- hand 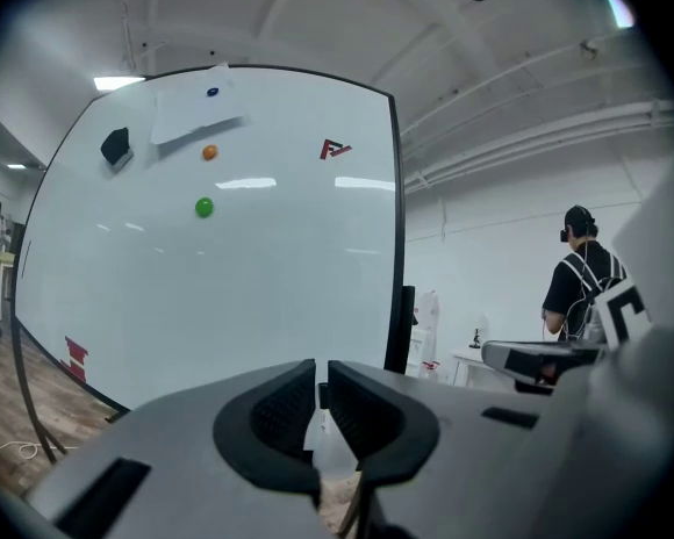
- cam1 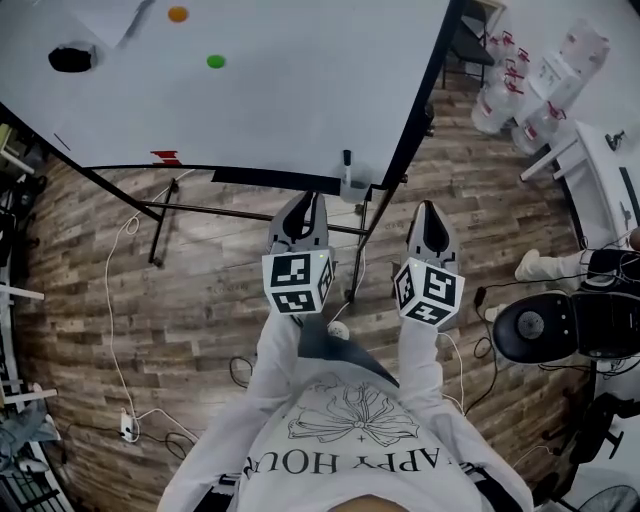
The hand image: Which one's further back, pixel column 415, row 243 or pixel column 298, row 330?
Pixel column 415, row 243.
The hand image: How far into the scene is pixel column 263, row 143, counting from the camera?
Approx. 28 cm.
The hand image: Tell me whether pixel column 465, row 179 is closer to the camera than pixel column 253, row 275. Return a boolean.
False
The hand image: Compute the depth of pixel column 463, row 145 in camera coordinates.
Approx. 205 cm.
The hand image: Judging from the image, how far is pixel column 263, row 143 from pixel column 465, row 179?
Approx. 307 cm.
